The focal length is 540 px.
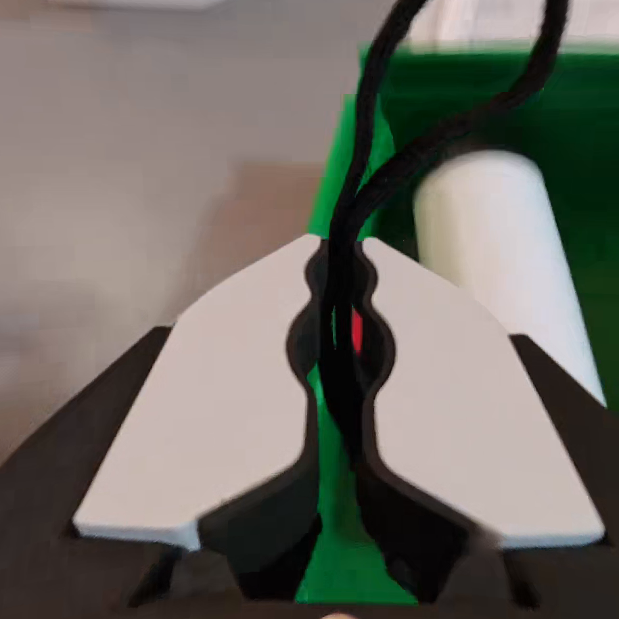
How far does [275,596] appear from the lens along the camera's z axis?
0.841 feet

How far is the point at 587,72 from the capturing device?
0.254 meters

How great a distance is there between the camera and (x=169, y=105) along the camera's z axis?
448 millimetres

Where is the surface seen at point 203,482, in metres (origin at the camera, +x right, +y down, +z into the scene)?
(-0.013, 0.022, 0.072)

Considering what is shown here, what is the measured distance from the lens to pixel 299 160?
0.392 metres

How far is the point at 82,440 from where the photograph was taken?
0.078m

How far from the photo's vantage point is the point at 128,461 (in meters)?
0.076

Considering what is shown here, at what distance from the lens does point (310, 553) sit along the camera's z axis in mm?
277

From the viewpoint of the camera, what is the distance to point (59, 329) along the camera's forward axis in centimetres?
38.8

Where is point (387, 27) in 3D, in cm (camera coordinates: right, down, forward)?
(1.7, -6.1, 11.3)

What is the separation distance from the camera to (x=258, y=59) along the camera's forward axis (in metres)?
0.443
